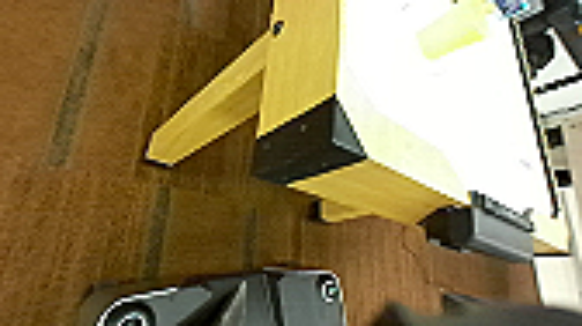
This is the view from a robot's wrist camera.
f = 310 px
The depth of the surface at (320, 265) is 127.7 centimeters.
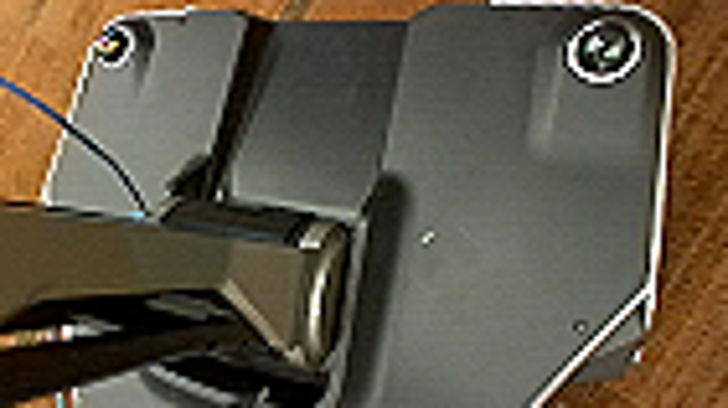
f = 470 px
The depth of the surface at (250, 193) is 50.1 centimeters.
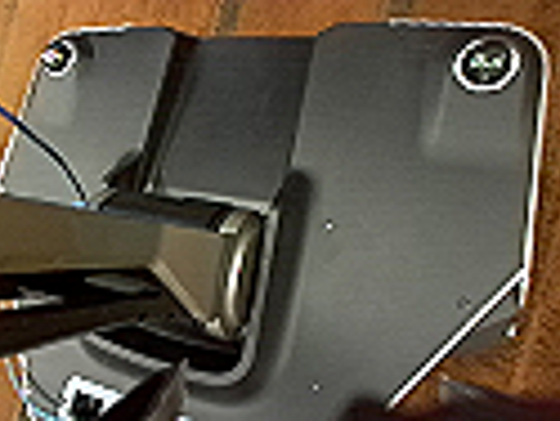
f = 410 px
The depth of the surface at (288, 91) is 48.5 centimeters.
